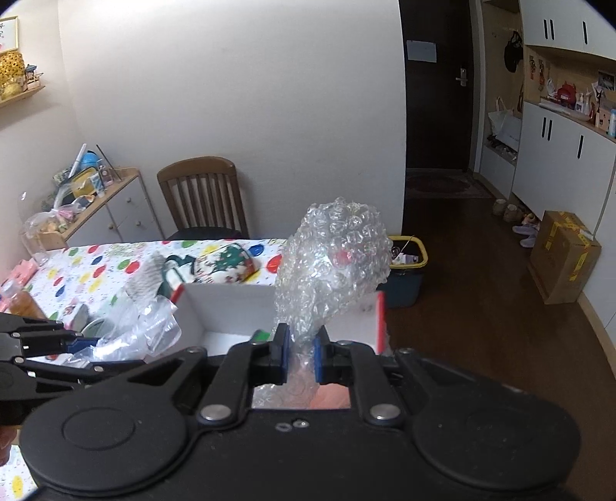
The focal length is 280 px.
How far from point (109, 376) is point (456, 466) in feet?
0.66

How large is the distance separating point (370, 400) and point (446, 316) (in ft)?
4.70

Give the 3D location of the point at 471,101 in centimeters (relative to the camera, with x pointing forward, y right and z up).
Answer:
(212.1, 166.3, 157.9)

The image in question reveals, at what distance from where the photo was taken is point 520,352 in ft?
3.36

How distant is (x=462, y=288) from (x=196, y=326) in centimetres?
144.0

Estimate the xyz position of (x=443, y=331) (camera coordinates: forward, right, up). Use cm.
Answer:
(122.0, 67.2, -32.5)

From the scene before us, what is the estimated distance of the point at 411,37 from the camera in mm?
1858

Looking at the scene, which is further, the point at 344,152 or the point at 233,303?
the point at 344,152

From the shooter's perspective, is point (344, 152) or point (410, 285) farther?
point (410, 285)

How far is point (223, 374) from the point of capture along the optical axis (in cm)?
7.3

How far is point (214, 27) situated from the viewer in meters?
0.83

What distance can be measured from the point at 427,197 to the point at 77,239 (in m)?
2.40

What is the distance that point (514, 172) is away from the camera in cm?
179.1

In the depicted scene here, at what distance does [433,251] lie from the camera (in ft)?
5.51

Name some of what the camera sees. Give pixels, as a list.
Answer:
- green sponge (260, 336)

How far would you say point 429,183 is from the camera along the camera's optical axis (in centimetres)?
239.7

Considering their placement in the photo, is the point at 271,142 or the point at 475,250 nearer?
the point at 271,142

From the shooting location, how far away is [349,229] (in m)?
0.14
